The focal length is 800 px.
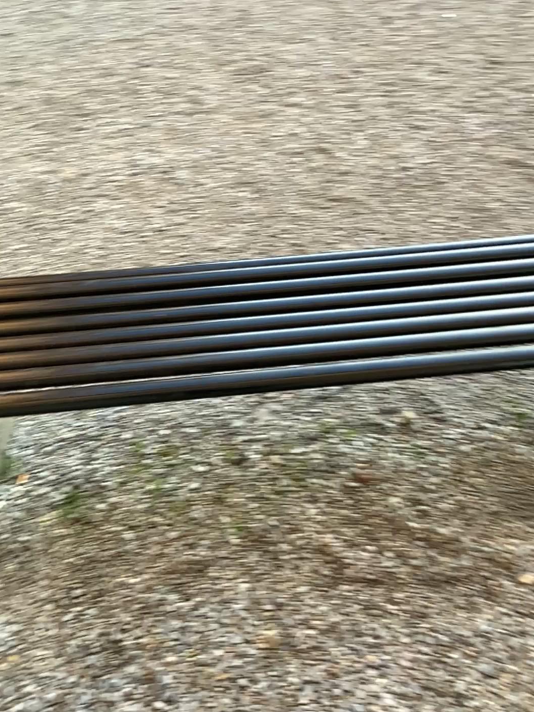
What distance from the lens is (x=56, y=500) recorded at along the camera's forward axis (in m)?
2.08

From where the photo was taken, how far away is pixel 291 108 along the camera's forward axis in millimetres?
4112

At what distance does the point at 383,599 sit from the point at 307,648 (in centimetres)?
20

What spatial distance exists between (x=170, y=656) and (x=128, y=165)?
2.50 m

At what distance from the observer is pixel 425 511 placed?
1.97m

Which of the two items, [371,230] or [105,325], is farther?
[371,230]

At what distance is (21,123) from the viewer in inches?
164

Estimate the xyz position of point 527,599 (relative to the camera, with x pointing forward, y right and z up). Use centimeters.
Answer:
(176, 56, -52)

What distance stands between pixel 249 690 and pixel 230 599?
22 cm

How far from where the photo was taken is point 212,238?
310 cm

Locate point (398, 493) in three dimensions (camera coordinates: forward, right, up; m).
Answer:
(2.02, 0.33, -0.34)

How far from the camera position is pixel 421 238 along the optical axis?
3036mm

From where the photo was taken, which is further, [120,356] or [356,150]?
[356,150]

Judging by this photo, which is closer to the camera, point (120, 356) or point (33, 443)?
point (120, 356)

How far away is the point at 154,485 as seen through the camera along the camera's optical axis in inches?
82.8

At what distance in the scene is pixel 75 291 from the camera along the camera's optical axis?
1984mm

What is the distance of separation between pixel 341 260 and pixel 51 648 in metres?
1.12

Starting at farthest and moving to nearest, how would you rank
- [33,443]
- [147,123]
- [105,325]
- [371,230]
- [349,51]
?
1. [349,51]
2. [147,123]
3. [371,230]
4. [33,443]
5. [105,325]

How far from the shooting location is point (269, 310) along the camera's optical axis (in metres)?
1.87

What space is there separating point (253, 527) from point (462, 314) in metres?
0.71

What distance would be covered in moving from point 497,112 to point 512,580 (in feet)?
9.26

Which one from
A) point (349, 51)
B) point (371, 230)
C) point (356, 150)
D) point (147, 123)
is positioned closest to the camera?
point (371, 230)

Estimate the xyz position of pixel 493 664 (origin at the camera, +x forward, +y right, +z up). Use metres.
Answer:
(1.64, 0.45, -0.61)
